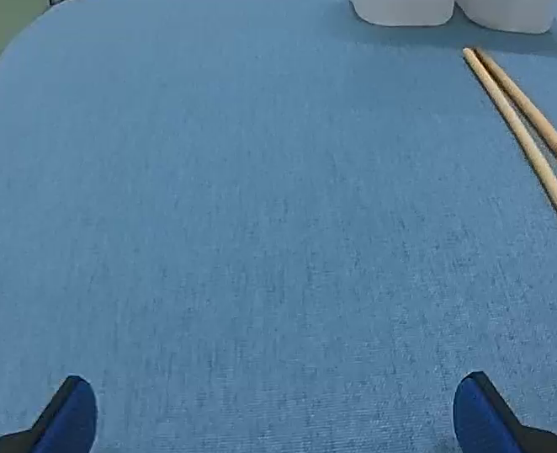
Q: Is the spot at <490, 81> more than 60 cm from where the picture was taken?
A: no
Q: The spot at <417, 82> — depth?
A: 25.5 cm
Q: By what amount is the spot at <364, 13> deeper than the spot at <334, 403>?
A: 17.1 cm
Q: Quick one: the spot at <495, 4> nearer the lens than the spot at <498, 79>?
A: no
Q: How far apart are the spot at <453, 326> and the spot at <495, 4> in real space, point to point?
A: 24.2 cm
Q: How far does the camera sit from the spot at <453, 326>?
A: 15.3 cm
